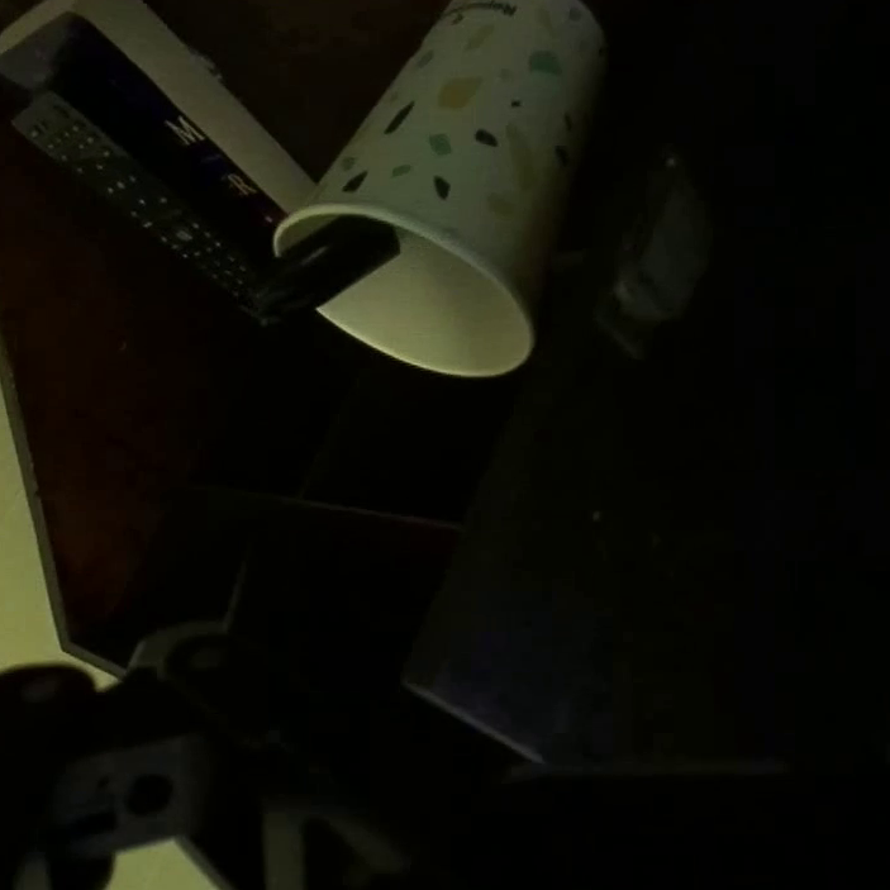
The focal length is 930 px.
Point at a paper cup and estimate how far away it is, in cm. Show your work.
Pixel: (456, 162)
Edge pixels: (351, 141), (566, 195)
Span in the image = √((566 - 351)² + (195 - 141)²) = 222 px
Actual span ≈ 6.9 cm
Distance from the camera = focal length × actual span / span in the image = 930 × 6.9 / 222 = 28.9 cm
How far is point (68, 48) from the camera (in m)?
0.404
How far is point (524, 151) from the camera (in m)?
0.277
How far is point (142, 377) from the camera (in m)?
0.561
